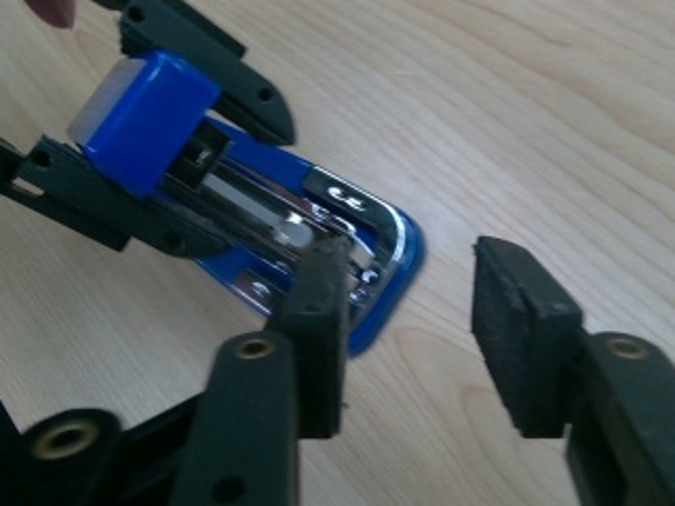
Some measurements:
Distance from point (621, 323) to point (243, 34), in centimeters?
20.3

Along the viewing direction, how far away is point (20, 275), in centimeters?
20.9

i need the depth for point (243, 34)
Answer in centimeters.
22.2

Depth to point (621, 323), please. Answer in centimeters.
13.9

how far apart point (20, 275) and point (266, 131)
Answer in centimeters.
16.3

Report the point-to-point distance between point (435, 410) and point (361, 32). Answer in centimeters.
16.2

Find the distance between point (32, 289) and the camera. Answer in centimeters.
20.5

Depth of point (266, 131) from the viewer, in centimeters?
10.6

